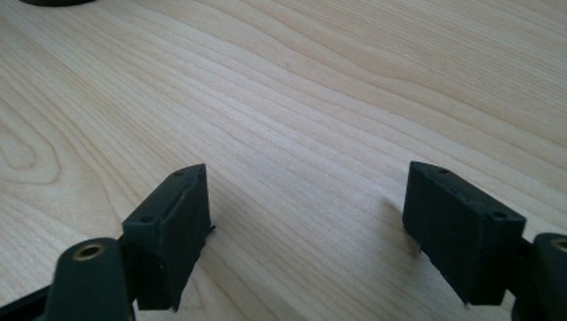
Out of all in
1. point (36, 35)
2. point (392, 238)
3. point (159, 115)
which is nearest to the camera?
point (392, 238)

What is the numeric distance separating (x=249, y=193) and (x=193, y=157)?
1.13 inches

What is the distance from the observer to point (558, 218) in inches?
4.19

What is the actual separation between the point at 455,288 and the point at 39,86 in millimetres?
183

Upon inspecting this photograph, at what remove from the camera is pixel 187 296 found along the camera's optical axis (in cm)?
9.4

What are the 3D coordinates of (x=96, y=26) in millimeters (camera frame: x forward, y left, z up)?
(157, 101, 74)

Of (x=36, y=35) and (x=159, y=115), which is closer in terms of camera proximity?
(x=159, y=115)

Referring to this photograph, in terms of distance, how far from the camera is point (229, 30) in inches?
6.12

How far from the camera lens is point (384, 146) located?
121mm

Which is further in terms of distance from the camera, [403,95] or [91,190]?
[403,95]

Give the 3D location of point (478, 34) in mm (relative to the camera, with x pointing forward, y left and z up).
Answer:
(155, -105, 68)

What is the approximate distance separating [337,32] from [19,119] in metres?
0.16

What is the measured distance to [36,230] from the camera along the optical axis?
10.4 centimetres

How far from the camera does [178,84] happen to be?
0.448ft

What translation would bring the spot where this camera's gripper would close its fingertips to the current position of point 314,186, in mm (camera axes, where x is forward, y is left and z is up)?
(0, -4, -1)

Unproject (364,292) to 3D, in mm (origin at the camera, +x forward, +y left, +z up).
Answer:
(94, -27, -43)

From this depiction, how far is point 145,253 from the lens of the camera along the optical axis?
2.42 inches

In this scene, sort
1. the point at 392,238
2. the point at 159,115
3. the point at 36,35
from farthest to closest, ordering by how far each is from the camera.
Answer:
the point at 36,35
the point at 159,115
the point at 392,238

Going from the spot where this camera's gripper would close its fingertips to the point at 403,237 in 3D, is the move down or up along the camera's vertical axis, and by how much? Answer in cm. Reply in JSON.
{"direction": "down", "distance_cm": 1.9}

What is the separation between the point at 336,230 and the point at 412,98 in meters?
0.07

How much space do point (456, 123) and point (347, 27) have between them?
7.6cm

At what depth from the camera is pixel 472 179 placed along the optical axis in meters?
0.11

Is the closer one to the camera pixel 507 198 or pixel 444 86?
pixel 507 198

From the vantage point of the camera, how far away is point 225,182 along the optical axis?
4.44 inches

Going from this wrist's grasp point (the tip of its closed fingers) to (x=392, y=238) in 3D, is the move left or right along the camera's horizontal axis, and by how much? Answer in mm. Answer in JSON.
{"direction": "right", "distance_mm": 30}

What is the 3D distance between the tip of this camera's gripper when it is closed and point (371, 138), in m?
0.04

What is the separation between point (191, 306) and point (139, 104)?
0.293ft
